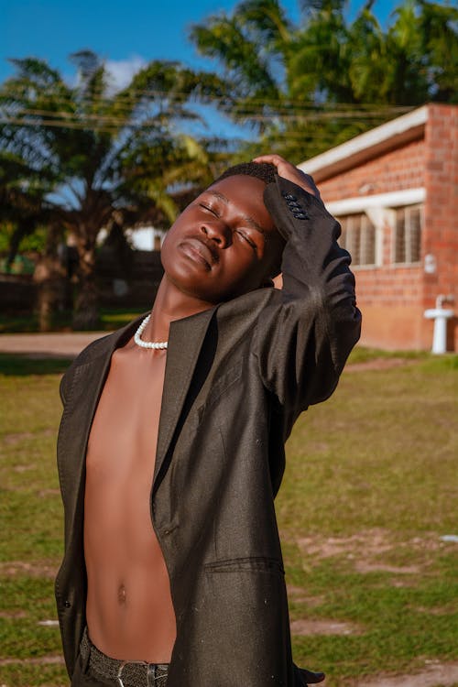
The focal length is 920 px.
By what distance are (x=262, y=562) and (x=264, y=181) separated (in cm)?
87

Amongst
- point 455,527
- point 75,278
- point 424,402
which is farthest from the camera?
point 75,278

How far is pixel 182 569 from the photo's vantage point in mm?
1814

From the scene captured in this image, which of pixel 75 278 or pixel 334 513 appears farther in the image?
pixel 75 278

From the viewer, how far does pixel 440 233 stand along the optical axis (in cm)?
1575

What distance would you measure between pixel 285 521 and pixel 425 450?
2605mm

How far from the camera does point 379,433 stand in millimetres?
9234

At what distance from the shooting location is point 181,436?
6.11 ft

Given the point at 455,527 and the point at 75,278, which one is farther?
the point at 75,278

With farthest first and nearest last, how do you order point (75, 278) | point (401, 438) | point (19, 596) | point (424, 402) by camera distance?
point (75, 278)
point (424, 402)
point (401, 438)
point (19, 596)

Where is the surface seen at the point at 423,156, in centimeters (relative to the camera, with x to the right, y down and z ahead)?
(333, -321, 1579)

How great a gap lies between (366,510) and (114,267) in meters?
25.9

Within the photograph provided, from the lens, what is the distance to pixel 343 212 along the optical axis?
17938 mm

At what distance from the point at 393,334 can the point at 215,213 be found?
1480 cm

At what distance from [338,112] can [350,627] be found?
810 inches

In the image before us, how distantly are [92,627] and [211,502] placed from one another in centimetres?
53

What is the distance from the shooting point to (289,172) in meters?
2.13

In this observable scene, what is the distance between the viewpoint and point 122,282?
31609mm

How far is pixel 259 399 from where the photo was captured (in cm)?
182

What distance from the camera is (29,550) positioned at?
5582 mm

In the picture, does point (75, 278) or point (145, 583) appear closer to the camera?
point (145, 583)

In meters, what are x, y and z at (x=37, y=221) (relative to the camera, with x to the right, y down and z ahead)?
(-4.70, -2.99, 22.56)

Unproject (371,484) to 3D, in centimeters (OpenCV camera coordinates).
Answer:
(111, 109, 717)
